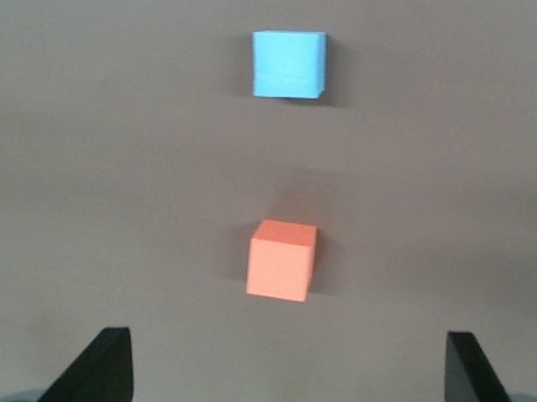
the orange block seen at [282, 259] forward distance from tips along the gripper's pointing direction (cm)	38.4
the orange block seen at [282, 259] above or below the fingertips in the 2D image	above
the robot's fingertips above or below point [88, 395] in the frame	above
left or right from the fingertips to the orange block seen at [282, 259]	left
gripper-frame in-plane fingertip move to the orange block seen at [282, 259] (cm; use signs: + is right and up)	(-3.5, -10.2)
